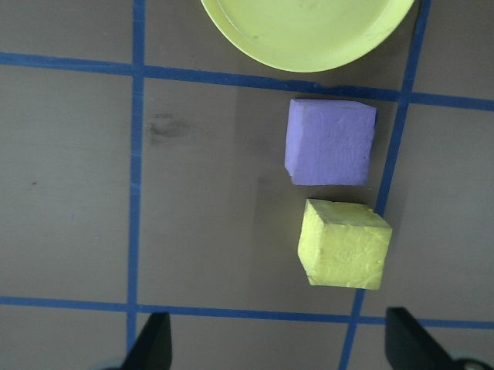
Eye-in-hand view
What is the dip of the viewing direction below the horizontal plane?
73°
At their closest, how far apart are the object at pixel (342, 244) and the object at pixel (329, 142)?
0.031 m
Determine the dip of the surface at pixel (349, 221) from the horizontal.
88°
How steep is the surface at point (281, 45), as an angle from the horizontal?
18°
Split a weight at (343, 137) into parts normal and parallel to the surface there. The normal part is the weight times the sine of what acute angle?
85°
